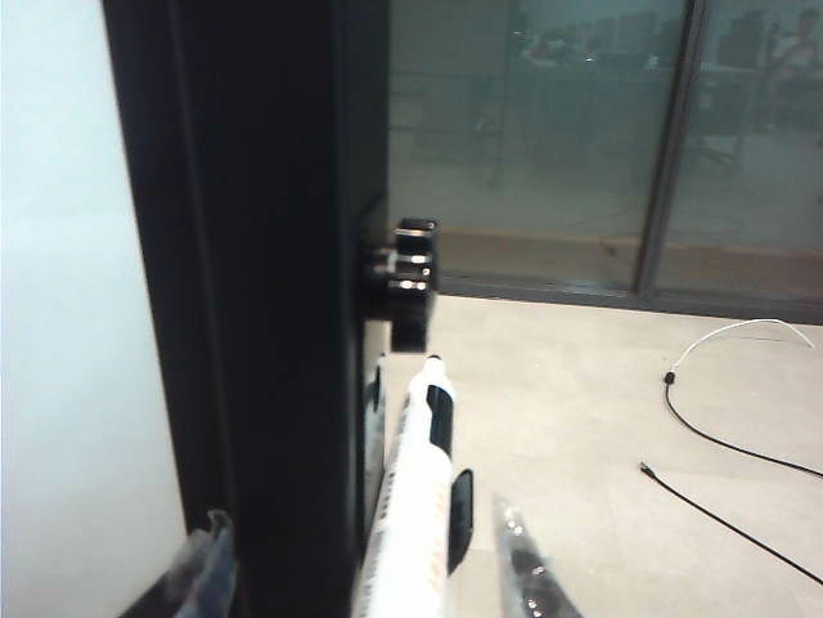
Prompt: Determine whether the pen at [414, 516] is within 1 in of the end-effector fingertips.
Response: yes

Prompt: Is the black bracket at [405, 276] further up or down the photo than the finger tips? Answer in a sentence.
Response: The black bracket at [405, 276] is further up in the photo.

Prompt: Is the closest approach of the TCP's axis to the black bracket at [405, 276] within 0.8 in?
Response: no

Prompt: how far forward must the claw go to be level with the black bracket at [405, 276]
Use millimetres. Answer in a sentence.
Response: In the pointing direction, the distance still to close between the jaws and the black bracket at [405, 276] is 15 mm.

